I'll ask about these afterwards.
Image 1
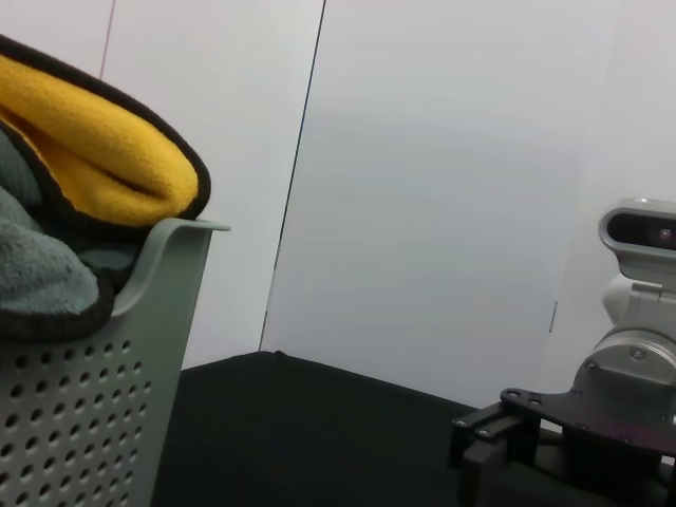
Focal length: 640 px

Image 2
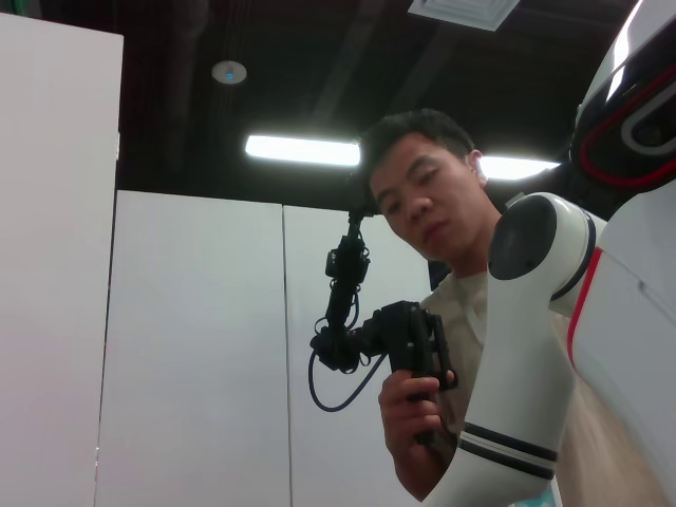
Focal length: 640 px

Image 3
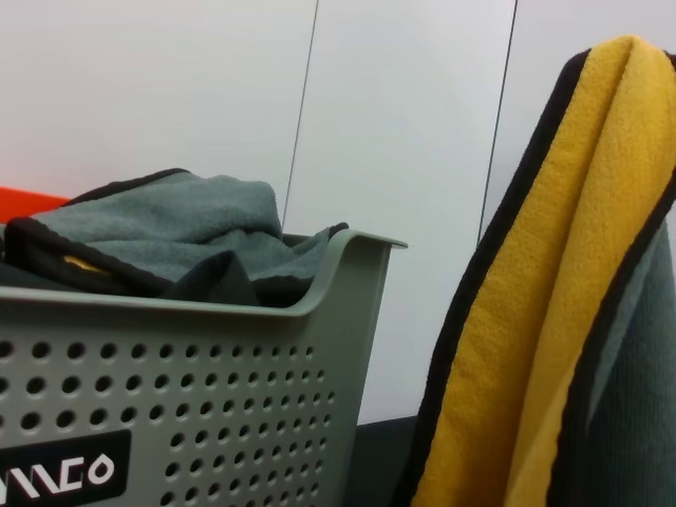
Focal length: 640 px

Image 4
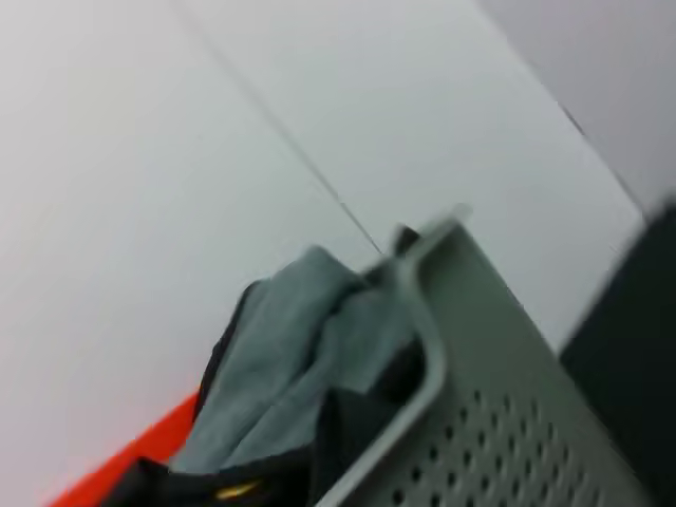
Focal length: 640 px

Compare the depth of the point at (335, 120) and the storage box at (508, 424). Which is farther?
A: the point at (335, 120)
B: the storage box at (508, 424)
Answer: A
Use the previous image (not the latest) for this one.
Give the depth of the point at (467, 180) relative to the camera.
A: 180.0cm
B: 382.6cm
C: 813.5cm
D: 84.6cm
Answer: D
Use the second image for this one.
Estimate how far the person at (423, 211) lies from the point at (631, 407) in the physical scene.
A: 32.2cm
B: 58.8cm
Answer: B
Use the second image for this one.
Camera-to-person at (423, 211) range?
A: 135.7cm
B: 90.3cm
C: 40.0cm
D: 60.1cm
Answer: B
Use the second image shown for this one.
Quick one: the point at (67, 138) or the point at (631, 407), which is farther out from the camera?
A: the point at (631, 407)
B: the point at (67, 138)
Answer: B
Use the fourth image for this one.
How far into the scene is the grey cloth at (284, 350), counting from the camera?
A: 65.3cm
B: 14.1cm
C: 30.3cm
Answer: C
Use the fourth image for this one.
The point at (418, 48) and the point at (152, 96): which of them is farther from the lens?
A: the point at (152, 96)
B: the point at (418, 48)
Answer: B
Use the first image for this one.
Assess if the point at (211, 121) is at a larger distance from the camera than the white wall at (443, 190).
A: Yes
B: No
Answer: B
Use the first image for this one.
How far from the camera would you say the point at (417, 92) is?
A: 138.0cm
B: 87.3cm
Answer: B
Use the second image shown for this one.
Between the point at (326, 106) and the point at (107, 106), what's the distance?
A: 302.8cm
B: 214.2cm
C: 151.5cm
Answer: A
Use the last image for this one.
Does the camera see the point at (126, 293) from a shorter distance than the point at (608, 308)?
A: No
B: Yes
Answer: B
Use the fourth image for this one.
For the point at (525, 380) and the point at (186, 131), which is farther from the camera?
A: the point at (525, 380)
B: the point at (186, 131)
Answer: B
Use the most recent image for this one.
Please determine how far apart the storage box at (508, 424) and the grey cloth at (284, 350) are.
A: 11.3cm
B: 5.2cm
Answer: A
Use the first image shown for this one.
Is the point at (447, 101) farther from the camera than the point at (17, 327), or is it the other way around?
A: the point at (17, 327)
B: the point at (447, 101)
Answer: B
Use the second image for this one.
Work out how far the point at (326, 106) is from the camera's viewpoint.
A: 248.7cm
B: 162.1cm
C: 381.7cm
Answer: C
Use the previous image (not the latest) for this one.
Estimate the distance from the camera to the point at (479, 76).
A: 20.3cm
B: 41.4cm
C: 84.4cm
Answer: C
